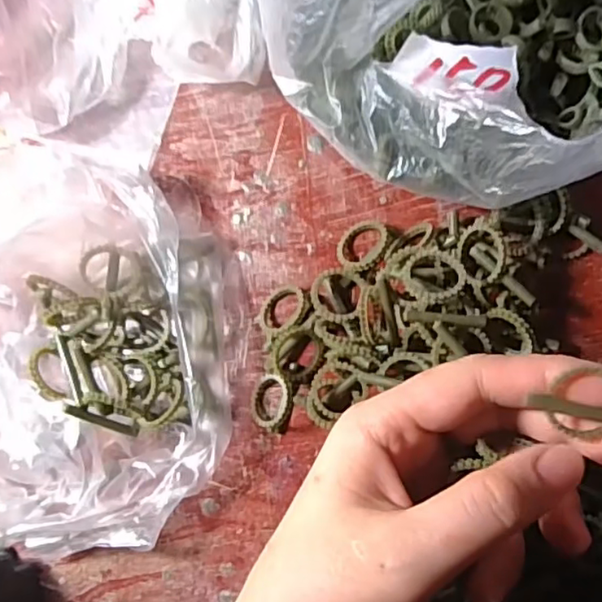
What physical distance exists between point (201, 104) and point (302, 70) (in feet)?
0.277

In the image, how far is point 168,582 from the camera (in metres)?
0.266

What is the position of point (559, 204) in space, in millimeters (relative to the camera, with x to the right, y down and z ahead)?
(102, -36, 237)

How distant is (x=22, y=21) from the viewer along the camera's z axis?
287 millimetres

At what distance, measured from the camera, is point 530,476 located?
0.514 ft

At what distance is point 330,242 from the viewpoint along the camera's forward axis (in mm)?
271

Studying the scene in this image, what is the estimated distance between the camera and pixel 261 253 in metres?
0.277

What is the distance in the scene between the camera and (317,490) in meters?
0.181

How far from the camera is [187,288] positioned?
0.272 metres

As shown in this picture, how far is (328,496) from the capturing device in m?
0.177

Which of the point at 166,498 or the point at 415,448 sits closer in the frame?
the point at 415,448

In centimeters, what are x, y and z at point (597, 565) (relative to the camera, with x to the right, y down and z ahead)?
(11.6, 10.3, 21.1)

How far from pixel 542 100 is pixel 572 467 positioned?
13.7 centimetres

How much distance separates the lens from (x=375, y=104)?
0.223 metres

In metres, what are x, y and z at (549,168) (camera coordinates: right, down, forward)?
(0.080, -0.040, 0.197)

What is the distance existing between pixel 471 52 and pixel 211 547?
22.0 centimetres

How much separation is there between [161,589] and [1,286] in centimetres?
14.9

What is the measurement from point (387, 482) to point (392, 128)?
0.123m

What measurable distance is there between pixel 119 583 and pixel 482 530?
0.193 metres
